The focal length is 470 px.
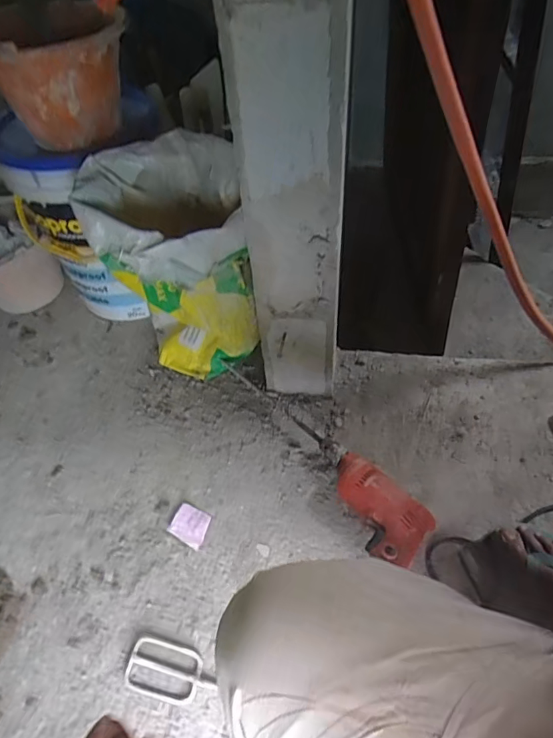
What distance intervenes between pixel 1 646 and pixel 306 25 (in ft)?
2.806

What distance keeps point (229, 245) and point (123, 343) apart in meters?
0.394

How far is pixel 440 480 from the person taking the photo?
0.779 metres

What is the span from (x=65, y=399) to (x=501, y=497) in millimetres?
812

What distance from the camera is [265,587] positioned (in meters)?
0.324

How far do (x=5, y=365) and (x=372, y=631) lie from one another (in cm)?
96.2

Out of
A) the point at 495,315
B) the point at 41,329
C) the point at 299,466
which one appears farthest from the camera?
the point at 495,315

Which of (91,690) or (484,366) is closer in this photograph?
(91,690)

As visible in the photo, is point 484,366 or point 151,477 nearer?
point 151,477

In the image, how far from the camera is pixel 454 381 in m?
0.899

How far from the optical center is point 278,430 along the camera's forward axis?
865 mm

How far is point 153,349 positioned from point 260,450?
0.330 metres

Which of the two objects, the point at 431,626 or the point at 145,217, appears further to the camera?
the point at 145,217

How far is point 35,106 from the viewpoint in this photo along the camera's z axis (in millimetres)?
723

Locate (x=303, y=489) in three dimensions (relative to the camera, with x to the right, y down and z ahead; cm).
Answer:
(4.5, 20.1, 78.6)

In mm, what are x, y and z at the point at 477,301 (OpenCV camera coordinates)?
(556, -185, 1301)

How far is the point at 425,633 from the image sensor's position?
1.020 ft

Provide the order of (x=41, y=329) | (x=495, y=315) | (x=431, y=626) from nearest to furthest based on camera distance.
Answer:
1. (x=431, y=626)
2. (x=41, y=329)
3. (x=495, y=315)

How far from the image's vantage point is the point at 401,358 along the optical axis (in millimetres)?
942

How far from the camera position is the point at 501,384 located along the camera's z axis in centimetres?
90.2

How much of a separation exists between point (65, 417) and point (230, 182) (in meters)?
0.537

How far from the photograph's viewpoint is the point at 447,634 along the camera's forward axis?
32.2cm

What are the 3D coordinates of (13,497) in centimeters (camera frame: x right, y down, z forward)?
(-45.5, 22.1, 81.5)
